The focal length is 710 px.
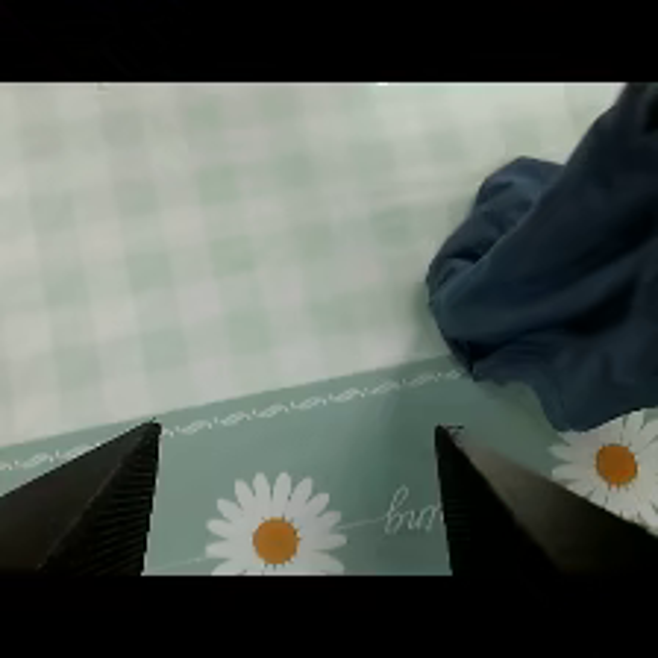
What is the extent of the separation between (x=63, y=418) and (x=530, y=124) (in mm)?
530

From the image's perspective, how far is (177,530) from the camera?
23.31 inches

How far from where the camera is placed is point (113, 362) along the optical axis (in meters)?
0.62

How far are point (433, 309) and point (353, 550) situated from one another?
21.8 centimetres

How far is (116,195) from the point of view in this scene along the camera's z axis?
0.66 meters

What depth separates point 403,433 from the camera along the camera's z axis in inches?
24.52

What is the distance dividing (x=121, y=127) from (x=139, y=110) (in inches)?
0.99

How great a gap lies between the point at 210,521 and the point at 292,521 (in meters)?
0.07

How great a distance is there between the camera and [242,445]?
24.13 inches

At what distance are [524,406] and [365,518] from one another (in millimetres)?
175

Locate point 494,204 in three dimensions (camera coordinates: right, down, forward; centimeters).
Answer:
(17.1, -12.4, 64.1)

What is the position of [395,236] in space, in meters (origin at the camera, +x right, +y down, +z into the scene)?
(0.084, -0.099, 0.668)

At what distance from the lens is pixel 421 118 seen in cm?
70.4

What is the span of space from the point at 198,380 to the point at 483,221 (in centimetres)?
29.1

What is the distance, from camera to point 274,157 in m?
0.68

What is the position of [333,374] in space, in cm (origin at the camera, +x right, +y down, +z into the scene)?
(2.4, 3.0, 63.3)

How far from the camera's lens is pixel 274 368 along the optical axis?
0.63 m

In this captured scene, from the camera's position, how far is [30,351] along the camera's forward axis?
0.62 m
